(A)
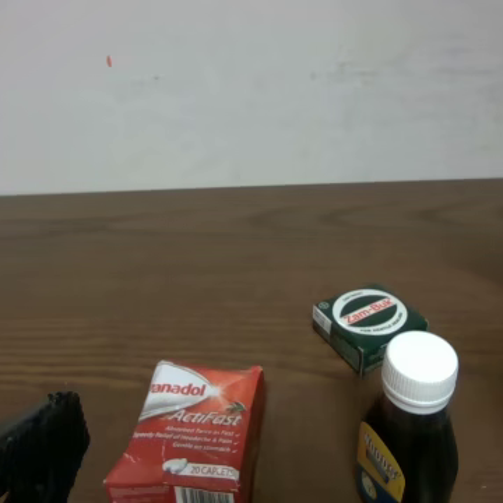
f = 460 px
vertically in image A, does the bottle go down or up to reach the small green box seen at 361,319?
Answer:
up
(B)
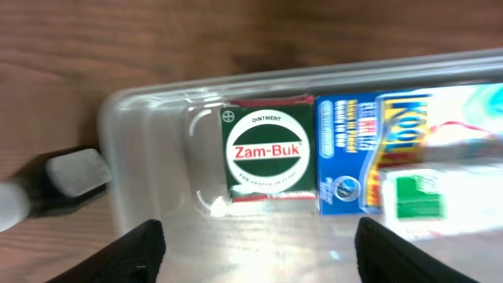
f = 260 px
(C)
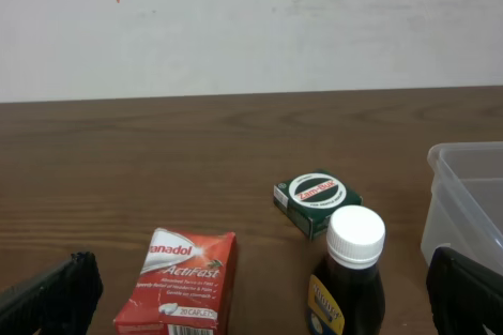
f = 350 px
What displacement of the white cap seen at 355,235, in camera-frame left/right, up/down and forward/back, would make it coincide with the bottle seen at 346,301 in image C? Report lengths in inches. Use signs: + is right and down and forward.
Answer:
+0.0, +1.7, +0.6
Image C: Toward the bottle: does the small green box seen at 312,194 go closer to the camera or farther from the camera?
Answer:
closer
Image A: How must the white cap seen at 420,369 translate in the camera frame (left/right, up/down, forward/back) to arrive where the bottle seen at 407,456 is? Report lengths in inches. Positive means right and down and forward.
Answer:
+0.0, +1.7, +0.6
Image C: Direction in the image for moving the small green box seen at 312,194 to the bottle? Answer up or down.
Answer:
down
